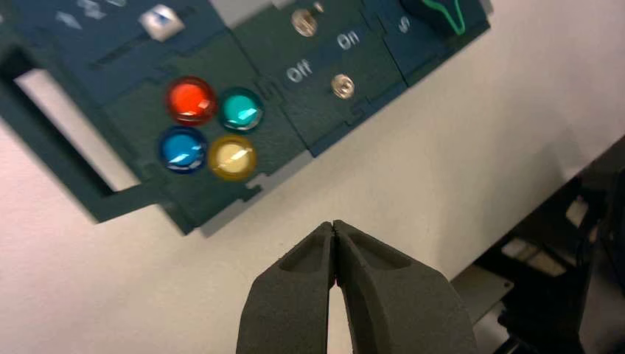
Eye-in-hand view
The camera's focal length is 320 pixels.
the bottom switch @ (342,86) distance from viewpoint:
24.6 cm
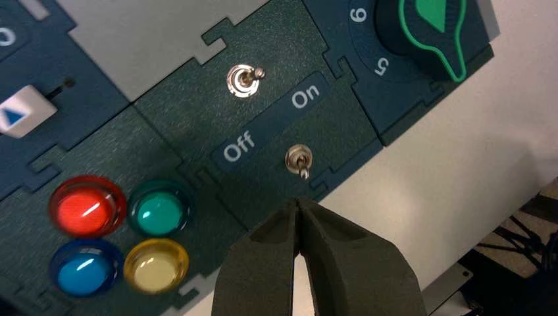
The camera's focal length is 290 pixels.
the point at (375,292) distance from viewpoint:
6.9 cm
